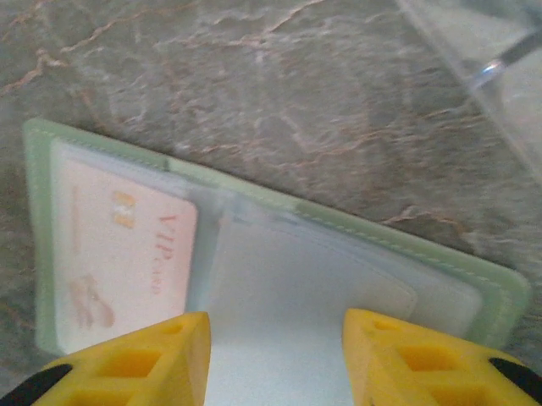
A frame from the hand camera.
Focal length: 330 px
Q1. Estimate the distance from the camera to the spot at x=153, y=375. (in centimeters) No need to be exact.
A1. 6 centimeters.

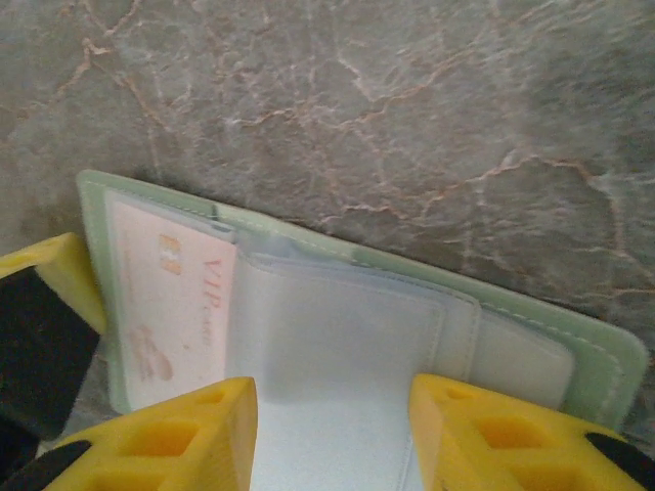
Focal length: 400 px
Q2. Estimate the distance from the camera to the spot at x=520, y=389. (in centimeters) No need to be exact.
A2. 8 centimeters.

